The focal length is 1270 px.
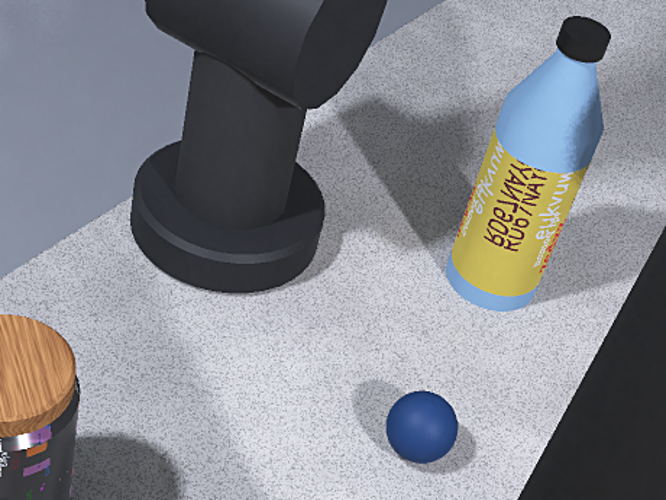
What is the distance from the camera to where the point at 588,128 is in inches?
30.62

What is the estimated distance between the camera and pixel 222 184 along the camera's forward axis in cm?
80.2

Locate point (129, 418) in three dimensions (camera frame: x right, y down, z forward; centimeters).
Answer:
(-11.9, 9.8, 74.1)

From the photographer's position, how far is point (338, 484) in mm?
735

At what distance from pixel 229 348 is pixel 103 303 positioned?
3.35 inches

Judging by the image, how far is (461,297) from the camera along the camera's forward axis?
2.866ft

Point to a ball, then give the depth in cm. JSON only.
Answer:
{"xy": [422, 426], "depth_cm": 73.0}

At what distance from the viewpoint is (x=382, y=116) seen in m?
1.012

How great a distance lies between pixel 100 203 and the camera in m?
1.919

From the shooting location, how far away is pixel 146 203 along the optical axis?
82.9 cm

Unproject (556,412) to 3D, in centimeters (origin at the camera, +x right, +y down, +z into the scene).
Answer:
(14.3, 10.4, 81.2)

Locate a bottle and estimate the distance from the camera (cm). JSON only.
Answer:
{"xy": [532, 173], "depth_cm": 79.1}

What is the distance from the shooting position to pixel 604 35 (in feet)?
2.483
